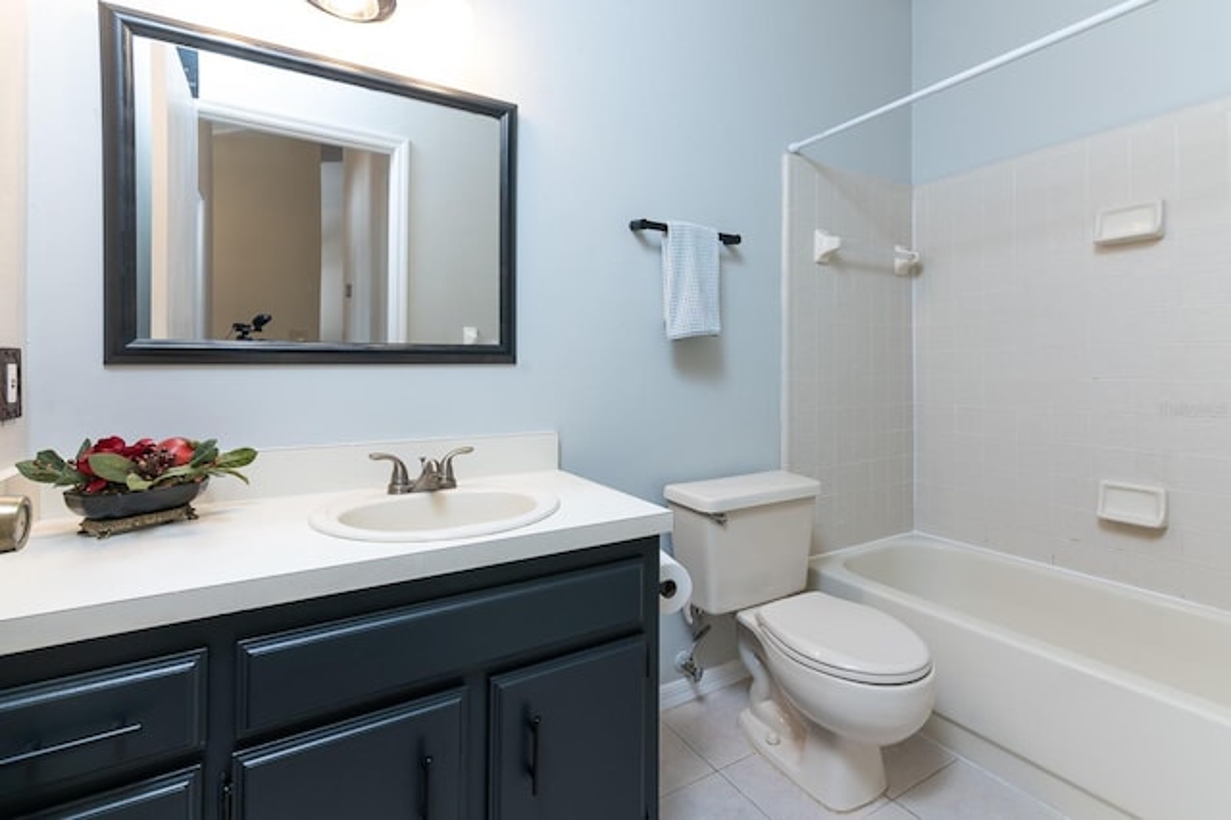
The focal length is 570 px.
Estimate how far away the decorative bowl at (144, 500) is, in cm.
93.6
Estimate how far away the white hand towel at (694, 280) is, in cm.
169.2
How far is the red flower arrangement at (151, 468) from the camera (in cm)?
95.2
